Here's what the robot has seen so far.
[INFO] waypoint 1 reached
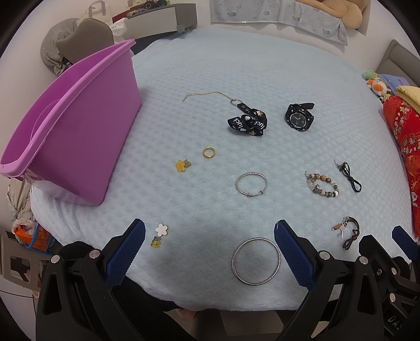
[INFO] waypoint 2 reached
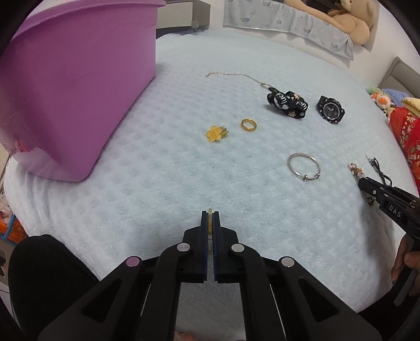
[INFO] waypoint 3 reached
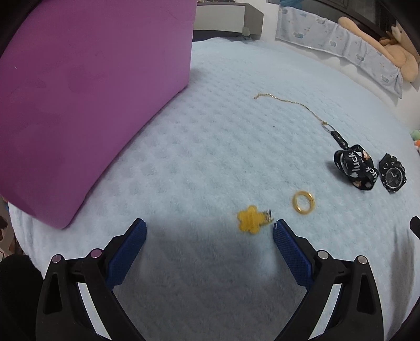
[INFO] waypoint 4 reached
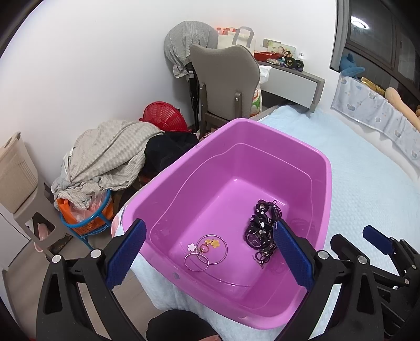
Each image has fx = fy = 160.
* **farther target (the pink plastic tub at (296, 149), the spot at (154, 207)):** The pink plastic tub at (296, 149).
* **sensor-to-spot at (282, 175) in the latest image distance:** 389mm.
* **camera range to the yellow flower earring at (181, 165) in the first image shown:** 270mm.
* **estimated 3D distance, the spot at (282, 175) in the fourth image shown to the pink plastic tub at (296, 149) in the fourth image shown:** 83mm.
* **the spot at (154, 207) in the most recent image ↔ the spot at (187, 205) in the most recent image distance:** 103mm.
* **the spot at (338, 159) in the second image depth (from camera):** 196mm.
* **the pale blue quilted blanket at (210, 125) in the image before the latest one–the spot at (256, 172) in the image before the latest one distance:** 79mm.
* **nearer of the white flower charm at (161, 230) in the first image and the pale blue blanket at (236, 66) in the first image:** The white flower charm.
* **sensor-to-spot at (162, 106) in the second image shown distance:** 229mm.
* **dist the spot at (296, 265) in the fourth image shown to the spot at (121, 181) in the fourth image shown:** 829mm.
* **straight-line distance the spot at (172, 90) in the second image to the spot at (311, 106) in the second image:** 294mm.
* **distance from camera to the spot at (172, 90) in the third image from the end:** 259mm.
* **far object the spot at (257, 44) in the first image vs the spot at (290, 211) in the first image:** The spot at (257, 44) in the first image.
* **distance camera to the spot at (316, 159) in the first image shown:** 277mm.
